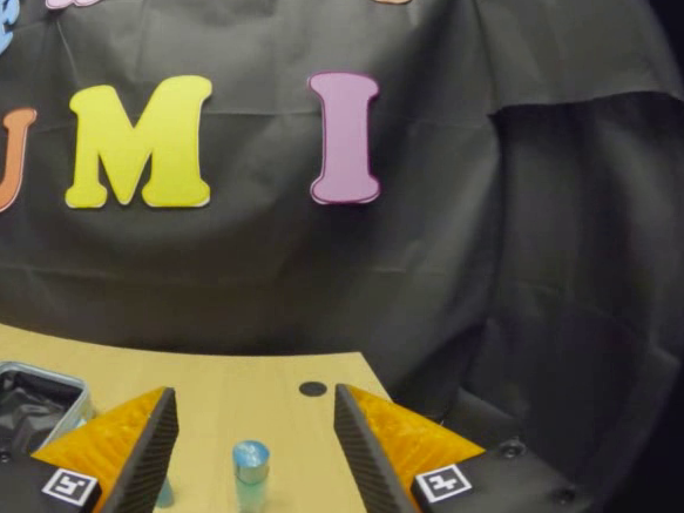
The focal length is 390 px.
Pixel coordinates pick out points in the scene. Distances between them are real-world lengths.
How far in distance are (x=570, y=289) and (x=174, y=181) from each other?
924 millimetres

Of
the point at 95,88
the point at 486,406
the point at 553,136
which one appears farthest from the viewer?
the point at 486,406

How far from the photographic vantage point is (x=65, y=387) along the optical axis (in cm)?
44.1

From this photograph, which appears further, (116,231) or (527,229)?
(527,229)

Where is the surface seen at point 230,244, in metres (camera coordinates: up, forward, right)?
(0.025, 0.715, -0.221)

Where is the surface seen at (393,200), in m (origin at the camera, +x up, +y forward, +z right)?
(0.137, 0.804, 0.117)

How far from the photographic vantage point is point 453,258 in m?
0.862

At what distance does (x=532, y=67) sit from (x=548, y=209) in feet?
1.301

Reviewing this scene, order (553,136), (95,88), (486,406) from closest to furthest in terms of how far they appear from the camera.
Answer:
(95,88) < (553,136) < (486,406)

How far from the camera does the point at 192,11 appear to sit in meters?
0.626

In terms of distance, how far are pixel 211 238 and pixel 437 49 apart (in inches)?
29.57

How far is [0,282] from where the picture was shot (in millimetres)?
652

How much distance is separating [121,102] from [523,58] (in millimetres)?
986

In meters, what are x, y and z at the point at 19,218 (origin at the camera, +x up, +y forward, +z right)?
(0.089, 0.640, -0.771)

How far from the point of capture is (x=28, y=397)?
411mm

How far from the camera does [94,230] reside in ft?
2.148

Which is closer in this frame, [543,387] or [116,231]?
[116,231]

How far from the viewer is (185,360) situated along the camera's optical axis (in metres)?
0.720

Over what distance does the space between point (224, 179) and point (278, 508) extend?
652 mm

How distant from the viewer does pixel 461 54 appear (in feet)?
2.633

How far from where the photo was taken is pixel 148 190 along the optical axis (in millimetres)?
659

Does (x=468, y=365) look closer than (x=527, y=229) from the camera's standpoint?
No

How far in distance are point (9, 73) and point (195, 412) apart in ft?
3.479
